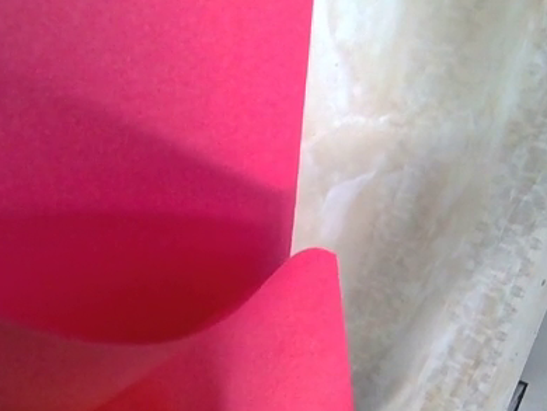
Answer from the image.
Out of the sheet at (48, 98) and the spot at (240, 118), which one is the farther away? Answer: The spot at (240, 118).
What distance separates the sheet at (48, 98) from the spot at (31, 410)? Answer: 3.9 cm.
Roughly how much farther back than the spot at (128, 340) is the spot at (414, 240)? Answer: 9.5 cm.
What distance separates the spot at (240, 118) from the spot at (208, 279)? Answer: 2.5 cm.
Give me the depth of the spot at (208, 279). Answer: 8.4 cm.
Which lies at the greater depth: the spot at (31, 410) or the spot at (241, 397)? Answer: The spot at (241, 397).
